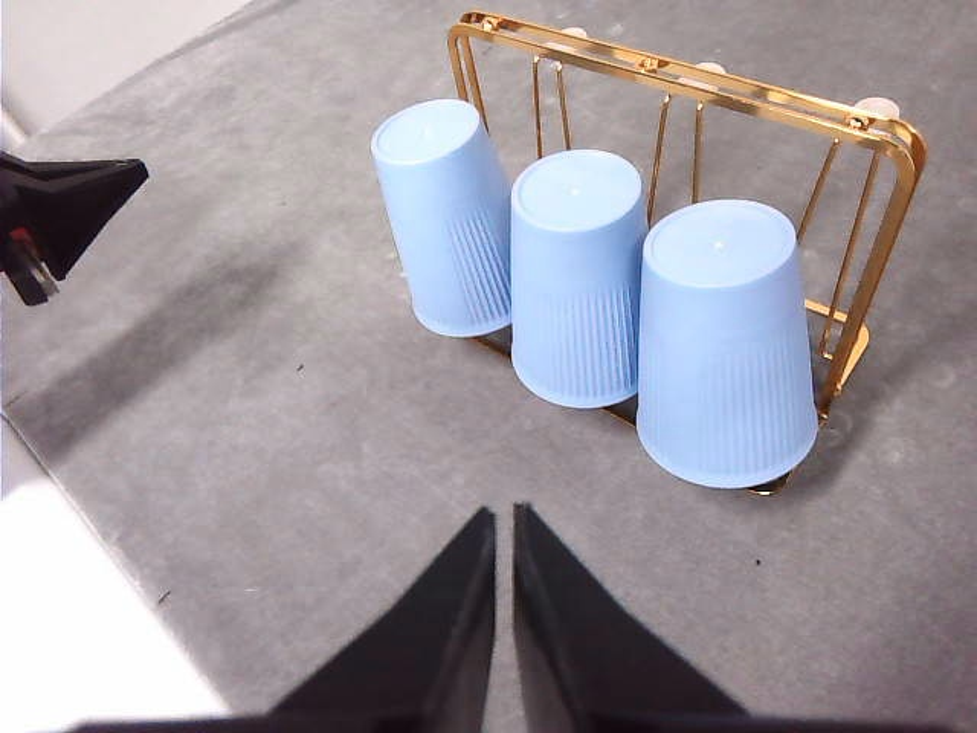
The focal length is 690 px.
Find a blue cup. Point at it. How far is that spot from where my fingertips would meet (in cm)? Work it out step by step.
Where the fingertips would meet: pixel (506, 529), depth ≈ 12.3 cm
Blue cup: pixel (435, 159), depth ≈ 32.2 cm
Ahead = object depth - fingertip depth = 32.2 - 12.3 = 19.9 cm
Right of the fingertips ≈ -3.1 cm
Down from the fingertips ≈ -12.5 cm
Straight-line distance = sqrt(ahead^2 + right^2 + down^2) = sqrt(19.9^2 + (-3.1)^2 + (-12.5)^2) = 23.7 cm
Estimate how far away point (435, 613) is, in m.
0.085
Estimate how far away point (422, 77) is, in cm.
64.9
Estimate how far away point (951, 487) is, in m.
0.336
